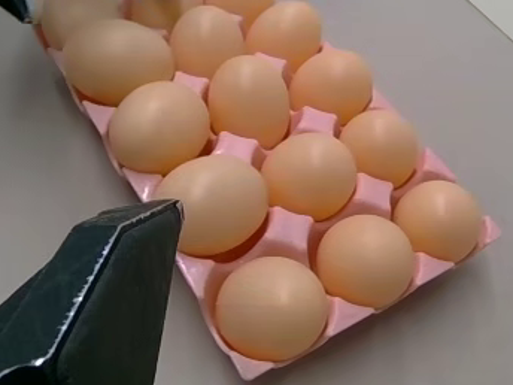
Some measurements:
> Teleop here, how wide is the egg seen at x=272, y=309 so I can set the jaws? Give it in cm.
Probably around 4.1 cm.
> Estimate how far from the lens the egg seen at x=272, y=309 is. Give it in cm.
It's roughly 21.1 cm from the lens.
